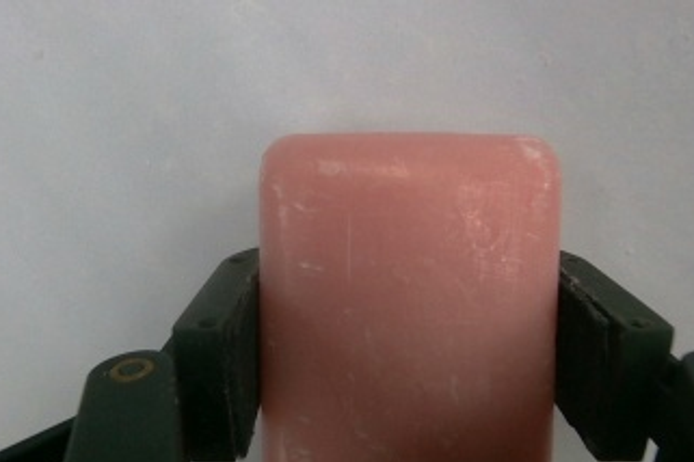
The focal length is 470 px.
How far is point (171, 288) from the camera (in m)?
0.11
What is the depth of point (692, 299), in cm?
10.2
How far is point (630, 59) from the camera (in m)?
0.10
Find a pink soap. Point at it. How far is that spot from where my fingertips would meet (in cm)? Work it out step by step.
Where the fingertips would meet: pixel (399, 286), depth ≈ 11.2 cm
Pink soap: pixel (411, 219), depth ≈ 7.4 cm
Ahead = object depth - fingertip depth = 7.4 - 11.2 = -3.8 cm
Right of the fingertips ≈ -0.1 cm
Down from the fingertips ≈ -1.3 cm
Total distance = sqrt(ahead^2 + right^2 + down^2) = sqrt((-3.8)^2 + (-0.1)^2 + (-1.3)^2) = 4.0 cm
